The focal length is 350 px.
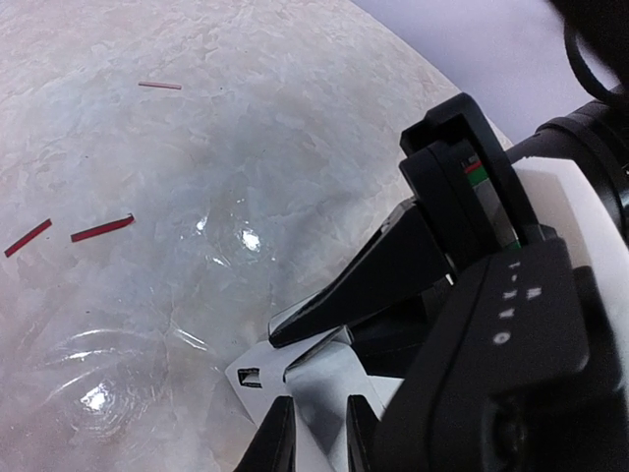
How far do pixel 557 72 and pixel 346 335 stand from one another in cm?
53.2

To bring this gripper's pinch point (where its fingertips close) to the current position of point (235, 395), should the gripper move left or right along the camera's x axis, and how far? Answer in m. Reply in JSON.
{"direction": "left", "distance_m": 0.044}

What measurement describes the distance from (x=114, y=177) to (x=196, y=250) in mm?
73

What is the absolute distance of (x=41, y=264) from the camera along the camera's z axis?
0.151 m

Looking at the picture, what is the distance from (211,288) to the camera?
0.190m

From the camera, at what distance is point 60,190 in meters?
0.173

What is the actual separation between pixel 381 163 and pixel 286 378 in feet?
0.711

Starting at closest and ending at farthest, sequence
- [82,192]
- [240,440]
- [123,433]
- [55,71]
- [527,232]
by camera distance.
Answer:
[527,232] < [123,433] < [240,440] < [82,192] < [55,71]

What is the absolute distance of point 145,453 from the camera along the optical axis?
13.5 centimetres

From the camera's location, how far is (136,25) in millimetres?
258

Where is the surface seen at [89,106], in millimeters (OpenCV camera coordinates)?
(-165, -95, 204)

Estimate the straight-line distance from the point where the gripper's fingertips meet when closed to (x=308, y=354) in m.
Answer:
0.036

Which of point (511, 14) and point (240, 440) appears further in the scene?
point (511, 14)

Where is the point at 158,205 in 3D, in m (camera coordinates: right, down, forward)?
(-0.096, -0.019, 0.198)

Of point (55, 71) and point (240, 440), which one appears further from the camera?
point (55, 71)

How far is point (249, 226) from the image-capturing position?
217mm

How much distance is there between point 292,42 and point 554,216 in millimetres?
347

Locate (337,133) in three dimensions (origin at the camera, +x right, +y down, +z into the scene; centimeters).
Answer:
(1.9, -9.0, 29.2)

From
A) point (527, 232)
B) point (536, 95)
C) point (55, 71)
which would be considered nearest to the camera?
point (527, 232)

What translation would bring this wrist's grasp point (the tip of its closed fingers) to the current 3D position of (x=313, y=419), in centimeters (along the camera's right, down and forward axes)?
(-0.2, 1.7, 2.4)

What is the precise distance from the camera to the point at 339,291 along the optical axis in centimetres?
11.5

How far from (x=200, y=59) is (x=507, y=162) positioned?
0.907 ft

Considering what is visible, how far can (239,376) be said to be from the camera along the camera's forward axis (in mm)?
166

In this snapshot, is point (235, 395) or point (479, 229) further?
point (235, 395)

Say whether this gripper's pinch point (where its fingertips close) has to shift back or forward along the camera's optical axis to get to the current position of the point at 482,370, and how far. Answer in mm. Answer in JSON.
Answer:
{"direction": "back", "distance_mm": 56}

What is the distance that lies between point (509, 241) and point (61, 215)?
220 millimetres

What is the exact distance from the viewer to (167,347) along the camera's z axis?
165 millimetres
